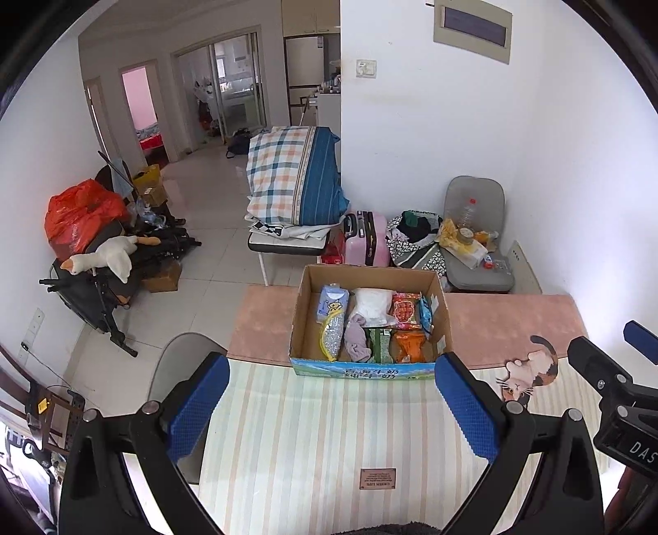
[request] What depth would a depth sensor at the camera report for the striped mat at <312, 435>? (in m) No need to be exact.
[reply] 0.5 m.
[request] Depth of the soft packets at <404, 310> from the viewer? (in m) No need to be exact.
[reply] 0.6 m.
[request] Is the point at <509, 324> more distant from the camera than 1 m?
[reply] No.
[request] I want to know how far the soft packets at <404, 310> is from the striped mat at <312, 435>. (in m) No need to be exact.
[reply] 0.4 m.
